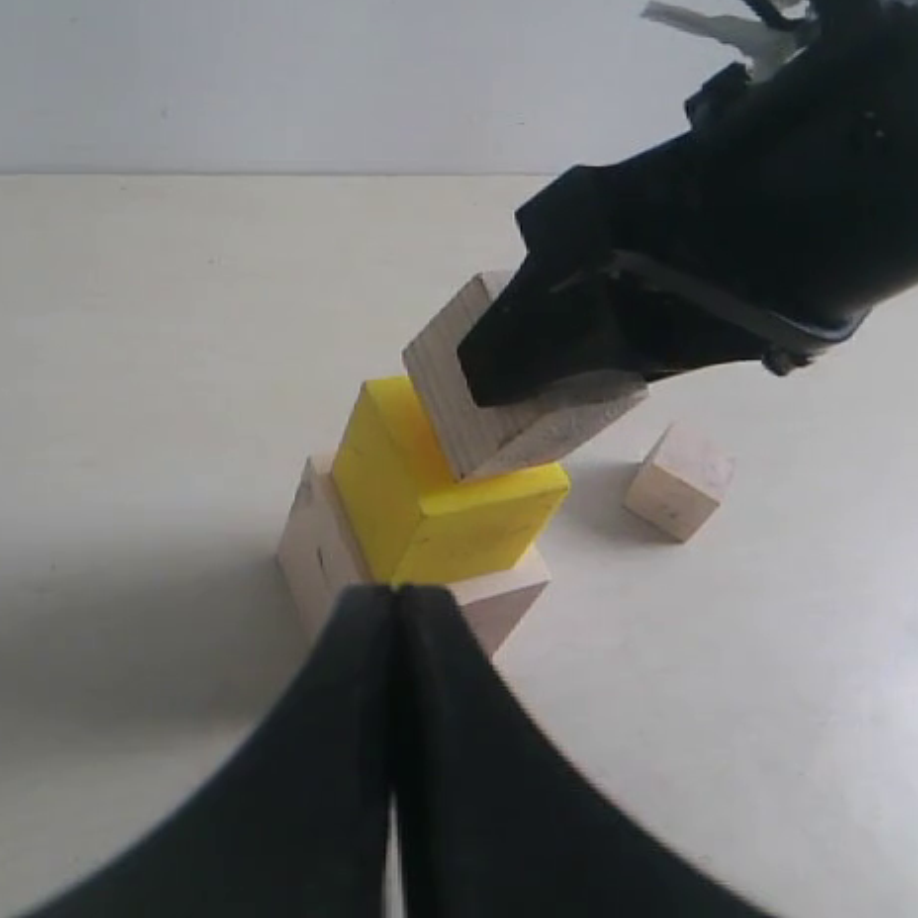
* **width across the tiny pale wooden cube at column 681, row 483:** 4 cm
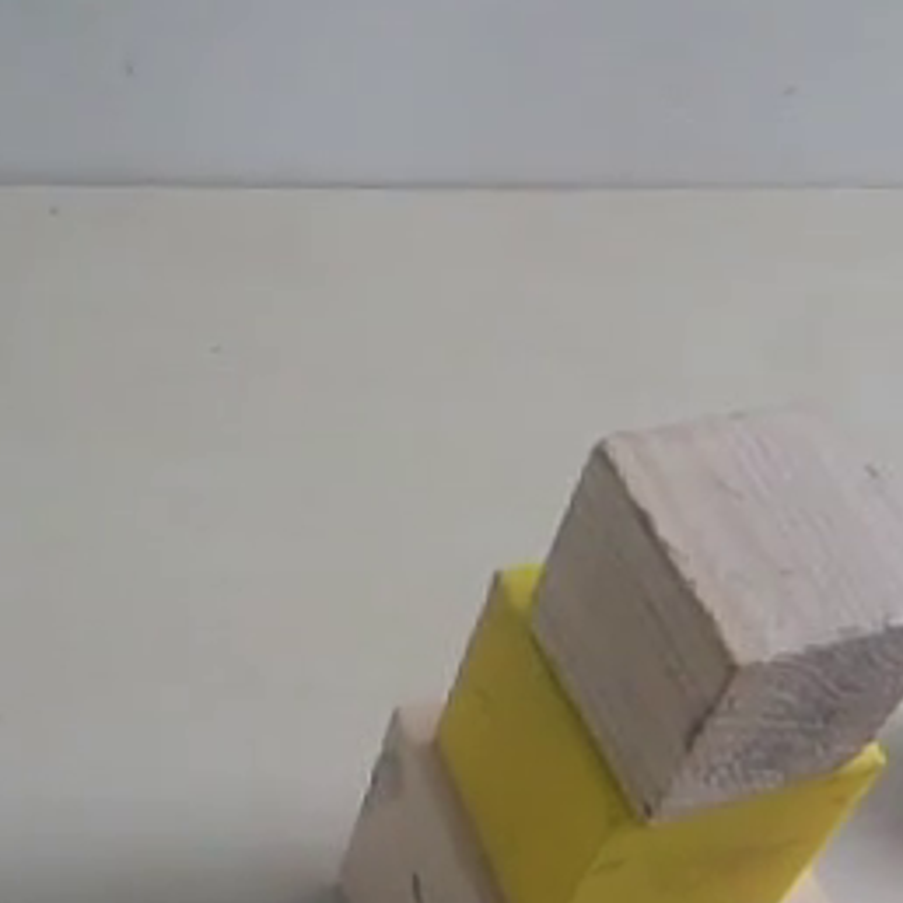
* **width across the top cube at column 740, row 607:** 7 cm
